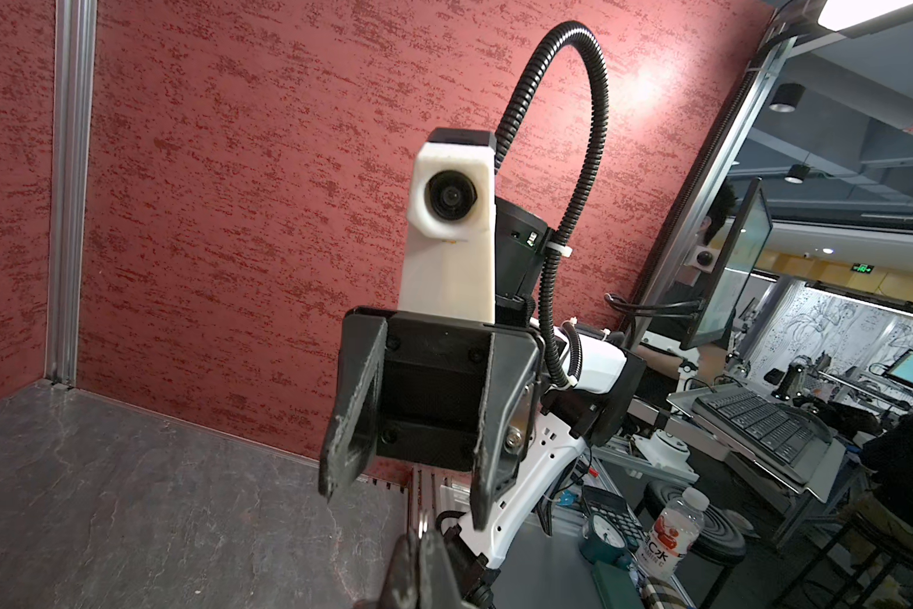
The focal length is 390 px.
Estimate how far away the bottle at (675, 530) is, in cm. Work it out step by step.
Actual size ≈ 17.9 cm
Opposite edges: (646, 573), (701, 493)
Size in the image = sqrt((701 - 646)^2 + (573 - 493)^2) = 97 px
Depth = focal length * actual size / size in the image = 390 * 17.9 / 97 = 72.0 cm
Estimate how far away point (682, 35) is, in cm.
61.3
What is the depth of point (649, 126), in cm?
65.2
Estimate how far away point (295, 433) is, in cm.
83.2
